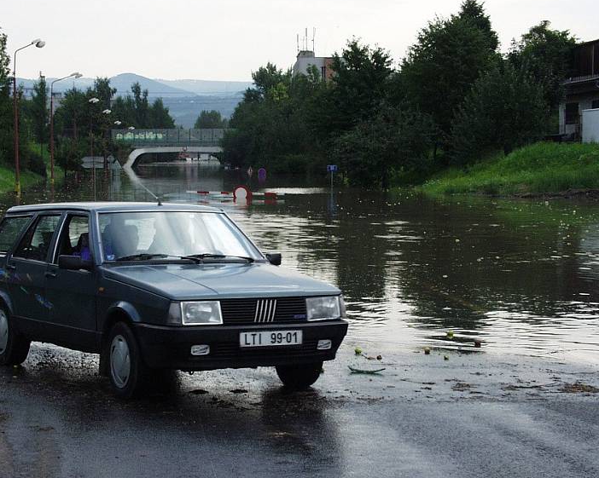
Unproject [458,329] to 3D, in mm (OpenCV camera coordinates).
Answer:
(1830, 1041, 12853)

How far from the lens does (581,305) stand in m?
15.0

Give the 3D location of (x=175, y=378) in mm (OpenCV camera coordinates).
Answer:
(-1070, 1206, 9598)

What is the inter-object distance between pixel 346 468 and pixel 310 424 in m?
1.22

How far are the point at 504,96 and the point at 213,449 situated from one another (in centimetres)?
6011

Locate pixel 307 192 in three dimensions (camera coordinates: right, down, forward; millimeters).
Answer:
(479, -2778, 66092)

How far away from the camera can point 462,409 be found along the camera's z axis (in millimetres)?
8297

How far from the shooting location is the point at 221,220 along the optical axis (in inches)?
399

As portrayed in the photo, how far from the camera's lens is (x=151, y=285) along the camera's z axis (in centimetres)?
840

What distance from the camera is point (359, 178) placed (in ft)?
238

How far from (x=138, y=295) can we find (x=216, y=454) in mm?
1916

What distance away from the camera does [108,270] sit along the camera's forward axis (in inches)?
354

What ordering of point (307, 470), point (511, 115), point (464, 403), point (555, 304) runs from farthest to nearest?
point (511, 115)
point (555, 304)
point (464, 403)
point (307, 470)

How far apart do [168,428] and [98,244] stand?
7.27 feet

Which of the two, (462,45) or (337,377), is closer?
(337,377)

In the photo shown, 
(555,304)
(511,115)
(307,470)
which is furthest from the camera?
(511,115)

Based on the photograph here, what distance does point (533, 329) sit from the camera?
12872 mm

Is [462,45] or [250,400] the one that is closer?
[250,400]

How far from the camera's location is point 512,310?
47.7 feet

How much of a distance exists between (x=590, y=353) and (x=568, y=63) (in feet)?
224

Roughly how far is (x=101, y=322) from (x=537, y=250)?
1600 cm

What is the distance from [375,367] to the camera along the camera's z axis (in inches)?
402
